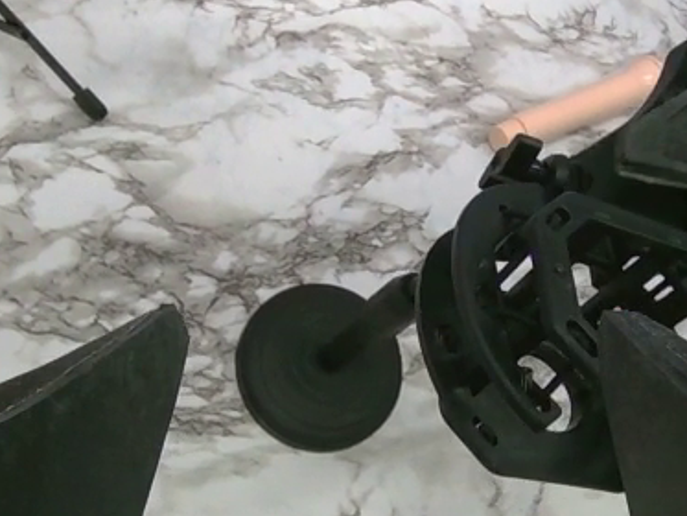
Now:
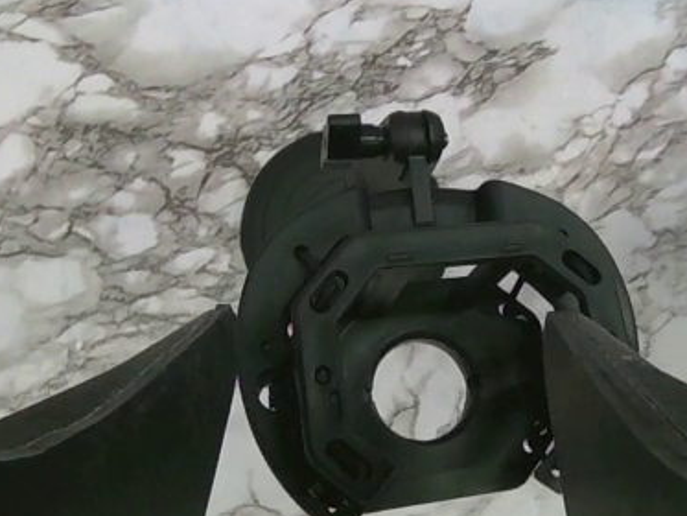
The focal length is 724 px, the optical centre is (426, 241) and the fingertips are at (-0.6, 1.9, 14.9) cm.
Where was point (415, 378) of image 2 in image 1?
[359, 492]
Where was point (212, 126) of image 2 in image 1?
[226, 261]
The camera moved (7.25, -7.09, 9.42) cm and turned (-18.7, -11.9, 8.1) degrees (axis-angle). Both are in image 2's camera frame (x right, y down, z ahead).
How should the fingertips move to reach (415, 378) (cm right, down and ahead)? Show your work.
Same point in image 1: (359, 492)
Lens distortion: small
With the camera's turn undone = (359, 492) rotated by (18.7, 11.9, -8.1) degrees = (528, 243)
Disparity in y = 243 - 378 = -135 px
Pixels from centre = 243 - 241 = 2 px
Depth = (focal length * move down - pixels from centre * move ahead) / disparity = (724 * (-7.09) - 2 * 9.42) / (-135) = (-5133.16 - 18.84) / (-135) = -5152 / (-135) = 38.2 cm
Right of the camera = (x - centre x) * depth / focal length = (415 - 426) * 38.2 / 724 = -0.6 cm
Down from the camera = (y - centre y) * depth / focal length = (378 - 241) * 38.2 / 724 = 7.2 cm
From the fingertips = (right, down, depth) - fingertips = (-0.6, 7.2, 38.2) - (-0.6, 1.9, 14.9) = (0.0, 5.3, 23.3) cm
Between the fingers? no
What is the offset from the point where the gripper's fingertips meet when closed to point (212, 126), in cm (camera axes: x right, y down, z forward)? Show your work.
Same point in image 1: (226, 261)
Lens distortion: small
With the camera's turn undone = (226, 261) rotated by (18.7, 11.9, -8.1) degrees = (365, 40)
Disparity in x = 365 - 212 = 153 px
Pixels from centre = 365 - 426 = -61 px
Depth = (focal length * move right - pixels from centre * move ahead) / disparity = (724 * 7.25 - (-61) * 9.42) / 153 = (5249 - (-574.62)) / 153 = 5823.62 / 153 = 38.1 cm
Right of the camera = (x - centre x) * depth / focal length = (212 - 426) * 38.1 / 724 = -11.3 cm
Down from the camera = (y - centre y) * depth / focal length = (126 - 241) * 38.1 / 724 = -6.1 cm
From the fingertips = (right, down, depth) - fingertips = (-11.3, -6.1, 38.1) - (-0.6, 1.9, 14.9) = (-10.7, -8.0, 23.2) cm
Between the fingers? no
